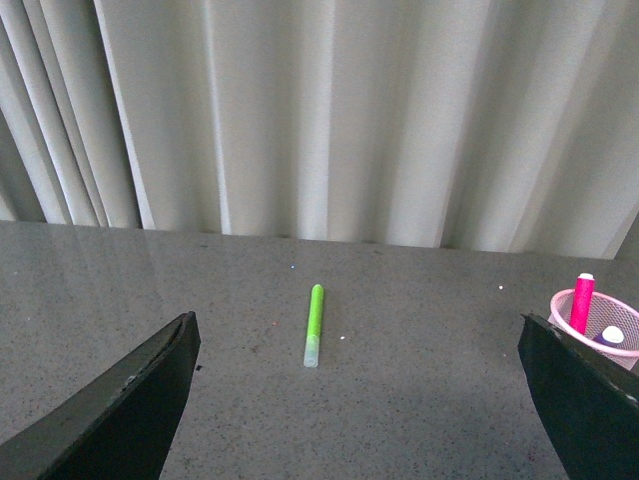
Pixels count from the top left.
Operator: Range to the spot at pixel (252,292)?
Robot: 554 mm or so.
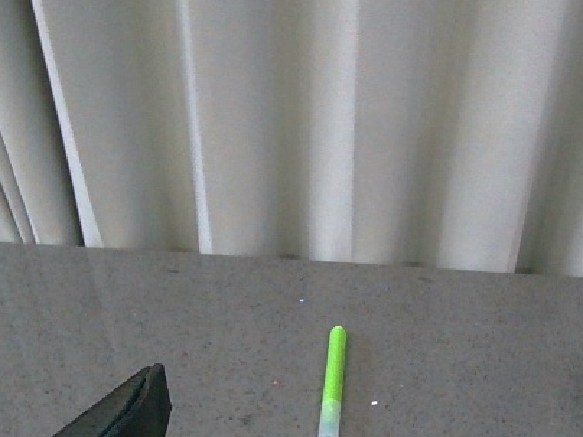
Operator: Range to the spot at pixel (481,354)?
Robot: 522 mm or so.
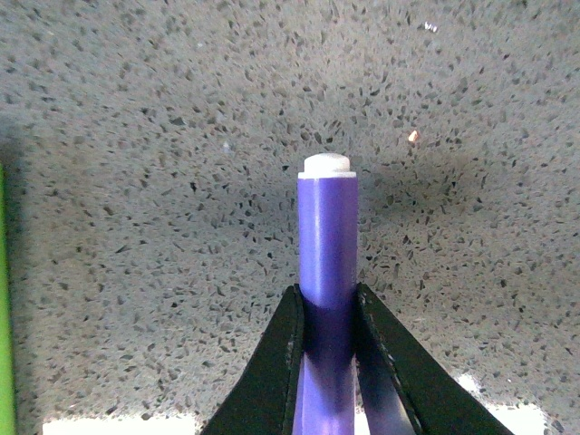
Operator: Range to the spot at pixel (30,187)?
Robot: 112 mm or so.
